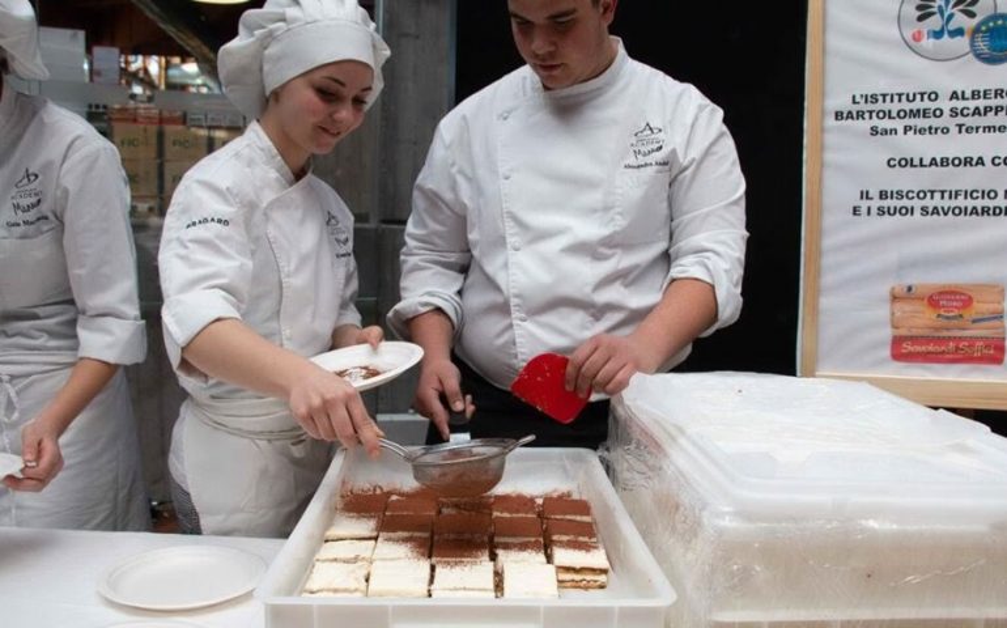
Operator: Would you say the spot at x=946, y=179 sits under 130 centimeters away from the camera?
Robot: No.
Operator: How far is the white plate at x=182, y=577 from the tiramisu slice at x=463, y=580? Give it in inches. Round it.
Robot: Around 15 inches, point to point.
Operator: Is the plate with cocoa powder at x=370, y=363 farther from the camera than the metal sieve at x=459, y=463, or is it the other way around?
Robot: The plate with cocoa powder, it's more distant.
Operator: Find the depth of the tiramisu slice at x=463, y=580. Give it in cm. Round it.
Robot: The depth is 121 centimeters.
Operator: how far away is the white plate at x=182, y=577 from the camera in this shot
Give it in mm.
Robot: Its depth is about 1373 millimeters.
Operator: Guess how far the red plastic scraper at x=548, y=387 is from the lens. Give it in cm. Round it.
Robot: It's roughly 149 centimeters from the lens.
